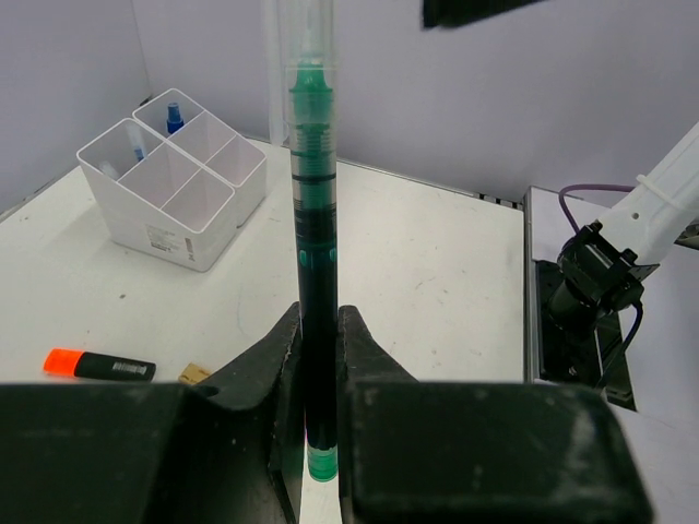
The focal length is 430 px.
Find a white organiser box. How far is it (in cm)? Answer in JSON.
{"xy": [176, 206], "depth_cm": 51.7}
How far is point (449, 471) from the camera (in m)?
0.030
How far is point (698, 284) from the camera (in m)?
0.648
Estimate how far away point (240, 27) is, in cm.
70.3
